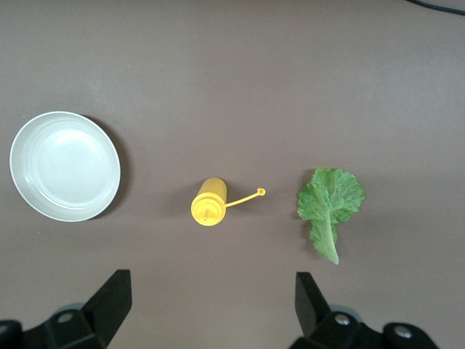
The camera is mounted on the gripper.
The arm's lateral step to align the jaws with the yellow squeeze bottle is 2.1 centimeters to the left.
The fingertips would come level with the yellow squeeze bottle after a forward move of 21.2 centimeters.
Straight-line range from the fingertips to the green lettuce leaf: 38.7 centimeters.
